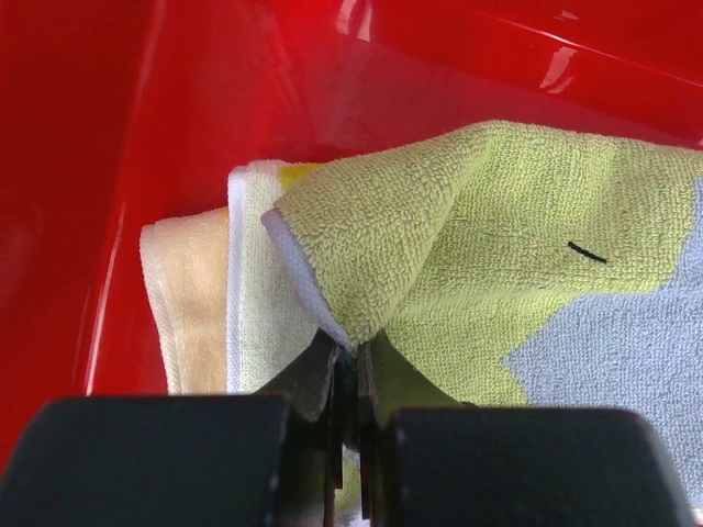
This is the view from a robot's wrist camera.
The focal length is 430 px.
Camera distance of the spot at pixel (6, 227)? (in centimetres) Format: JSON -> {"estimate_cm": 13.0}
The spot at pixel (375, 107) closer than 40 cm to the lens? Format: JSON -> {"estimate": true}
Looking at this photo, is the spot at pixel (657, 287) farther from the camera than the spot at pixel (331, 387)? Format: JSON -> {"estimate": true}
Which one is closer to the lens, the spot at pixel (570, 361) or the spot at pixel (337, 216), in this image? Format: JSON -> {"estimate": "spot at pixel (337, 216)"}
